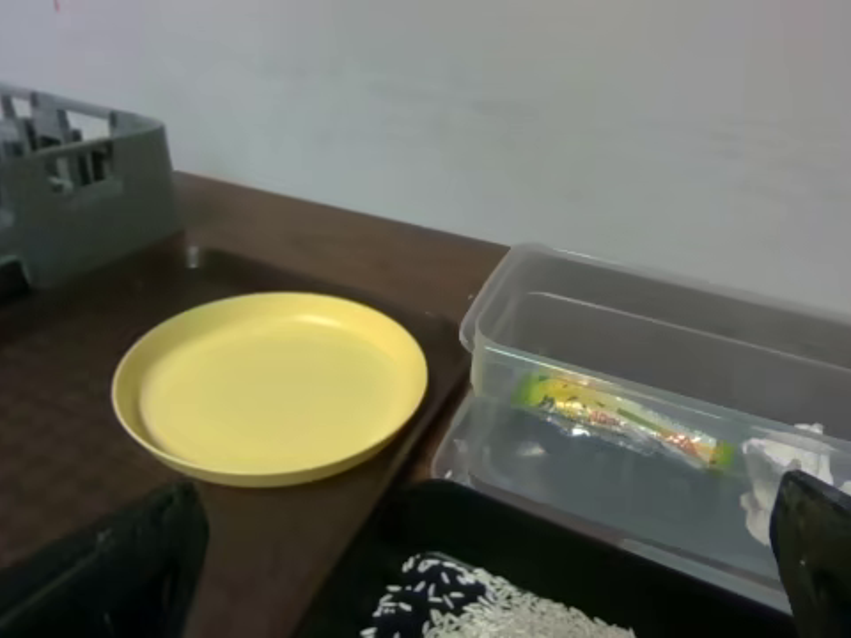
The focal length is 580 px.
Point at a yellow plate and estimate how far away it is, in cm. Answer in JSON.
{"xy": [272, 383], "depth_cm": 37.5}
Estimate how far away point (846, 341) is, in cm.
36.7
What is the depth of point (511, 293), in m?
0.343
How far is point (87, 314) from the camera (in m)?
0.417
